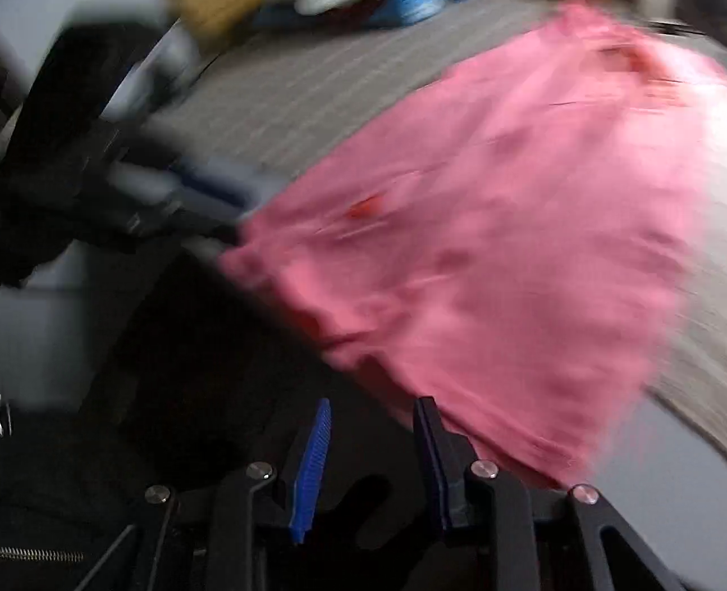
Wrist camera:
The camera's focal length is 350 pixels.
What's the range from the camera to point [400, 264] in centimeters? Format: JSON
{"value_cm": 17.7}
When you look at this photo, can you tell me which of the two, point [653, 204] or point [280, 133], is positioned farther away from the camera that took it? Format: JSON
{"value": "point [280, 133]"}
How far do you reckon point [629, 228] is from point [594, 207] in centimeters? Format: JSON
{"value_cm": 2.5}
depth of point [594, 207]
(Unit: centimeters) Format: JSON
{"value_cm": 16.8}
